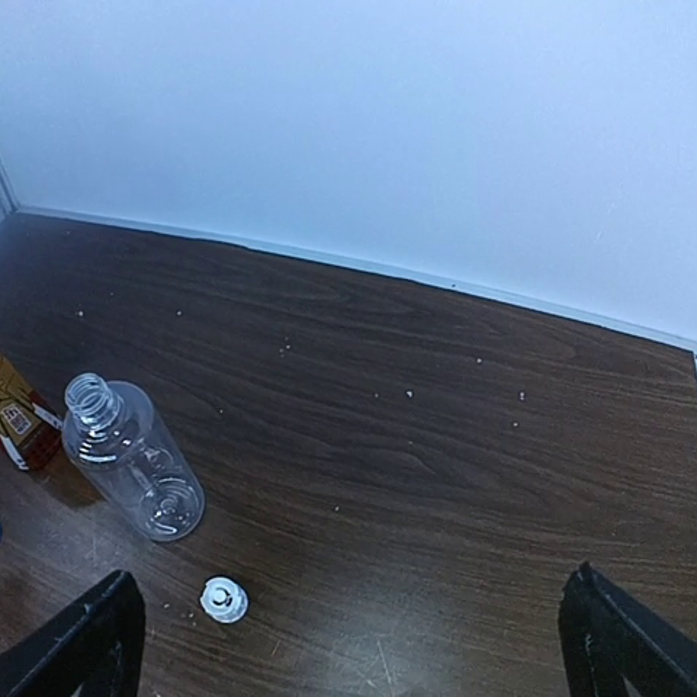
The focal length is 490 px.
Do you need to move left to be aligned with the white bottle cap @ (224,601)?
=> yes
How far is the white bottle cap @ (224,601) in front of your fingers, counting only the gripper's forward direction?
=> 15.6 centimeters
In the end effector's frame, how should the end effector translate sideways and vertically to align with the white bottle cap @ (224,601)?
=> 9.1 centimeters to the left, 21.4 centimeters down
